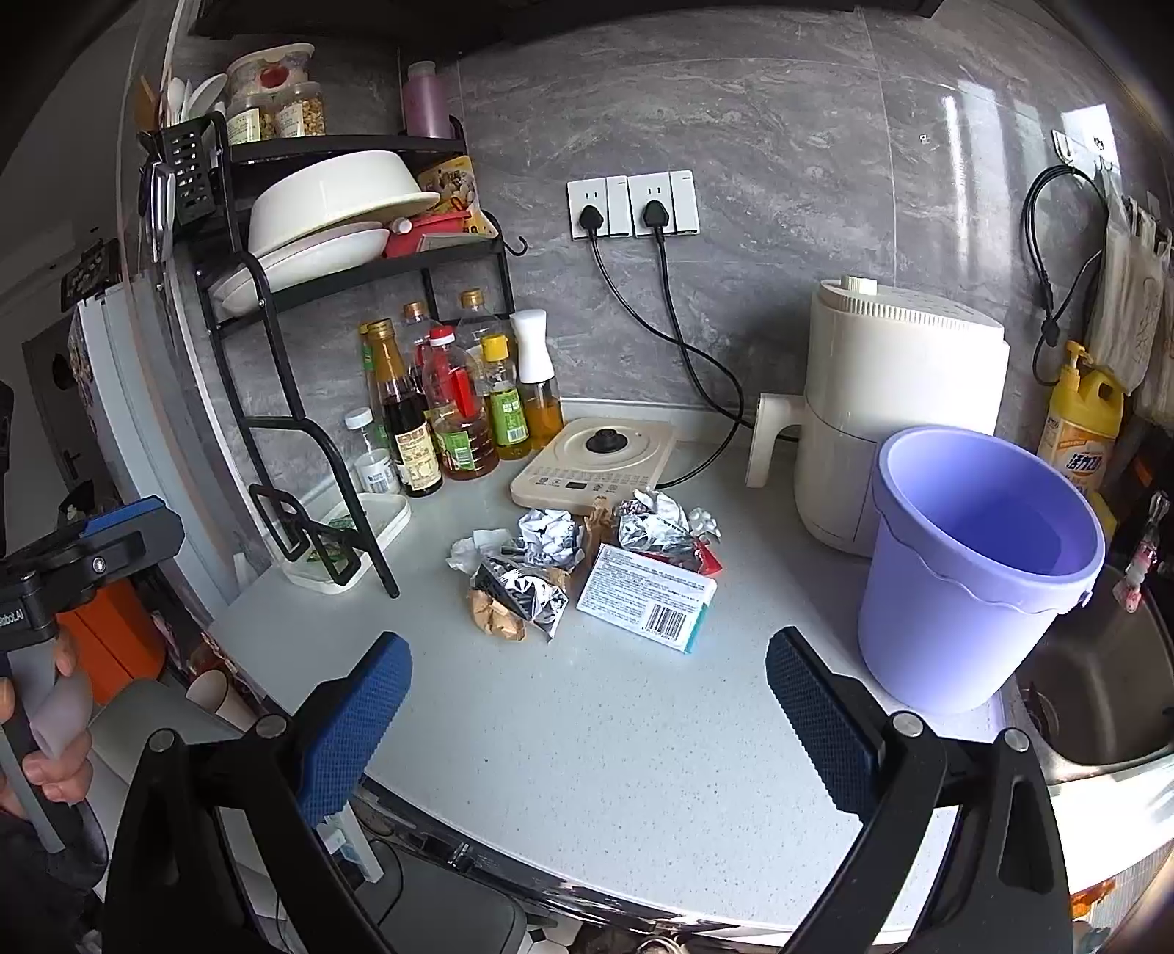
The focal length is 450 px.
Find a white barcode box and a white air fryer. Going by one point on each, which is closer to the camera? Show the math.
White barcode box: pixel (658, 601), depth ≈ 36.0 cm
White air fryer: pixel (894, 359), depth ≈ 29.2 cm
Compare the depths: 29.2 < 36.0
Closer to the camera: white air fryer
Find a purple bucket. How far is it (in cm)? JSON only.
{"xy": [931, 637], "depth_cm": 21.7}
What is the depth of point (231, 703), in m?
1.08
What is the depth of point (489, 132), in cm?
49.3
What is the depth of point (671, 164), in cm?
45.2
